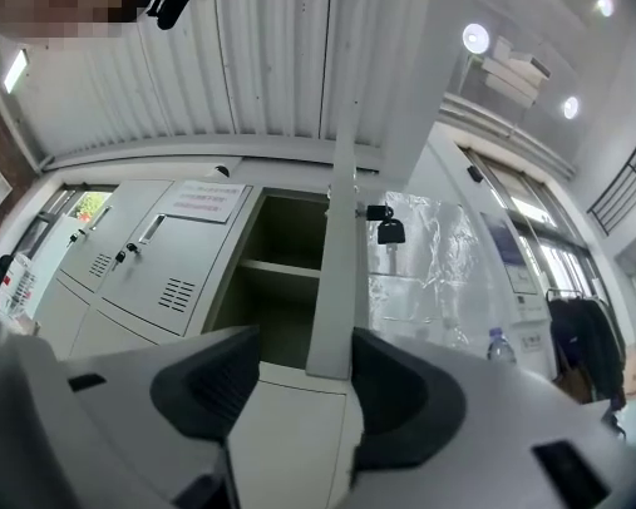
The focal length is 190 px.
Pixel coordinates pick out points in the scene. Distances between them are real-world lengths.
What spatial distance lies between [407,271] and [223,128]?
5.736 ft

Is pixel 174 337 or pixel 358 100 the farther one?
pixel 358 100

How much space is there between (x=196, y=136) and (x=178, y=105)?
31.9 centimetres

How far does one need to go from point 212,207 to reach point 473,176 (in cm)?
226.4

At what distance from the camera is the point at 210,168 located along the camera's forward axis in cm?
126.3

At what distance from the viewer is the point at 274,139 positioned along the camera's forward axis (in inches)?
52.33

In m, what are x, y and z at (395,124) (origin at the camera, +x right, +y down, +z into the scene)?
(0.529, -0.841, 1.043)

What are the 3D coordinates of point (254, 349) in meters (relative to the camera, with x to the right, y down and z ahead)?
(-0.035, 0.054, 0.099)

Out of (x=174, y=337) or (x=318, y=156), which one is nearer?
(x=174, y=337)

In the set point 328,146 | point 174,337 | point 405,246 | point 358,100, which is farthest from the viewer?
point 328,146

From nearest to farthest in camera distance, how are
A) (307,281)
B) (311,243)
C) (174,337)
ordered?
(174,337) < (307,281) < (311,243)

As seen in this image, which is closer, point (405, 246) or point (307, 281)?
point (307, 281)

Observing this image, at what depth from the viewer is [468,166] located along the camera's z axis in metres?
1.708

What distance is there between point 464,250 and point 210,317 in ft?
2.325

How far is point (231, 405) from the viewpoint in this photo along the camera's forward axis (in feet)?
0.250

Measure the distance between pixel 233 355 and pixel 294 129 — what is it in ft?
5.327

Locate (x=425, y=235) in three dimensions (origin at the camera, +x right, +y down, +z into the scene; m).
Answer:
(0.333, -0.055, 0.544)

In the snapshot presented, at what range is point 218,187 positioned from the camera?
1.616ft

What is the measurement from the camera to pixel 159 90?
3.112ft

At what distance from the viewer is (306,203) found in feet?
1.757

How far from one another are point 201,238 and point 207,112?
5.036ft

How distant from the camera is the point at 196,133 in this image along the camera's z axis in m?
1.339

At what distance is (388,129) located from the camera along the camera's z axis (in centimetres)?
119.9
